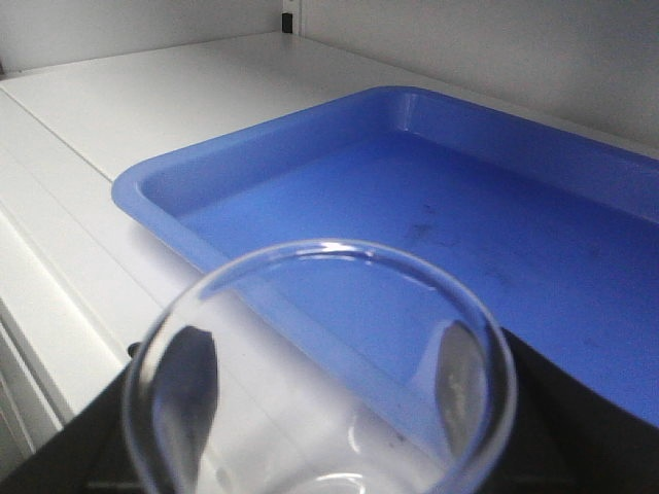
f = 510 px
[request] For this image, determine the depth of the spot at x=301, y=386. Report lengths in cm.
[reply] Approximately 20.8 centimetres.
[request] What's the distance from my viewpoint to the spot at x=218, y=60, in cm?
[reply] Roughly 55.4 centimetres.
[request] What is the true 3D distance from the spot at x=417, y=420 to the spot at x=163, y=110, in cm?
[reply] Roughly 34.8 centimetres.
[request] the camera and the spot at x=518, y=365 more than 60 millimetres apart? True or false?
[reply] True
